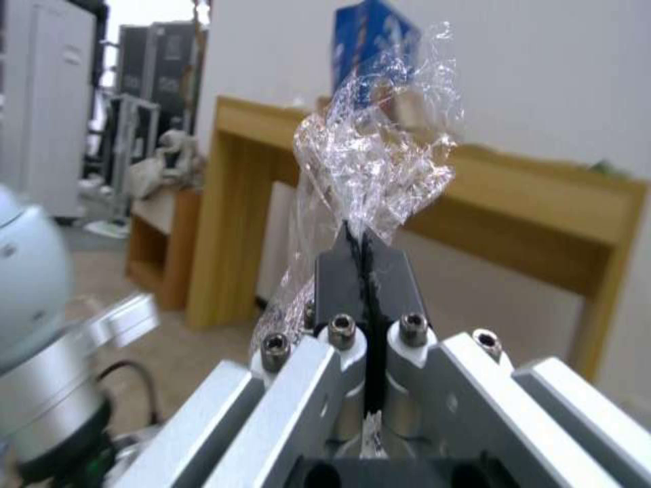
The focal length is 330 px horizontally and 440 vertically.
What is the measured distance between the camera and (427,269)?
1377 mm

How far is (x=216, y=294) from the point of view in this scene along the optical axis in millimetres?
1550

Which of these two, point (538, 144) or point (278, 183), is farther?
point (278, 183)

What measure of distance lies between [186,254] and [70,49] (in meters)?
1.470

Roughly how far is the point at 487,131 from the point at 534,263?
396 mm

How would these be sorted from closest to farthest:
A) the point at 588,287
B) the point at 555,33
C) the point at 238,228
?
the point at 588,287, the point at 555,33, the point at 238,228

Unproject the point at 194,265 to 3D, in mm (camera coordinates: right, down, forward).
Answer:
(-592, 69, 1497)

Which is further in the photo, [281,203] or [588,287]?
[281,203]

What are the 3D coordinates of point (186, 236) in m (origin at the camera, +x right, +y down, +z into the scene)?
(-0.648, -0.031, 1.552)

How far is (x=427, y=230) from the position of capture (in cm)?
128.5

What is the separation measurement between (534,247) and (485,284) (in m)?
0.231

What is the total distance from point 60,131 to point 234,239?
4.797ft

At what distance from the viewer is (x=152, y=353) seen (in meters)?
1.269

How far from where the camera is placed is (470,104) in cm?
123.7

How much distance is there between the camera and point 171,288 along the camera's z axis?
5.046ft

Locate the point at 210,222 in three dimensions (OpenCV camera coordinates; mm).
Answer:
(-509, -75, 1472)

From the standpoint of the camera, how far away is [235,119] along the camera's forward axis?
4.376 feet

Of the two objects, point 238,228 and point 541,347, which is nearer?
point 541,347

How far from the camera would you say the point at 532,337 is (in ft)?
3.774

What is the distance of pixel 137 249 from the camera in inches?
69.60

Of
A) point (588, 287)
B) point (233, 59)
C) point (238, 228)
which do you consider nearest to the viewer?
point (588, 287)

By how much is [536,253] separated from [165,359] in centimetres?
133.4

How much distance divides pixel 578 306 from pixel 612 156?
14.27 inches
